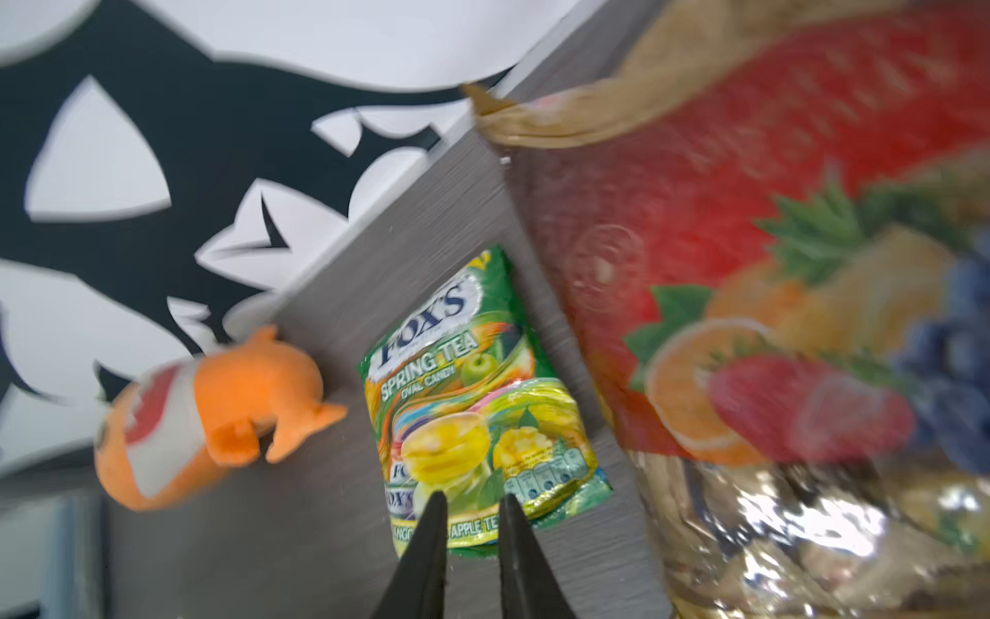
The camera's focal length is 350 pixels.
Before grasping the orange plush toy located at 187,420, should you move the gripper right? no
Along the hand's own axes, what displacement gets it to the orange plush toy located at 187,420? left 8.4 inches, down 3.6 inches and forward 5.1 inches
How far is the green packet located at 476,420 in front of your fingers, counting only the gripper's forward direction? 3.4 inches
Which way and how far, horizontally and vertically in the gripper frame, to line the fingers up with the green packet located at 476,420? left 0.1 inches and down 2.0 inches
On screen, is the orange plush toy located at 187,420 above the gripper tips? yes
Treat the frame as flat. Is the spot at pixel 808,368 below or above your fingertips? above
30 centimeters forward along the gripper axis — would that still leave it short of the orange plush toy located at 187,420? no
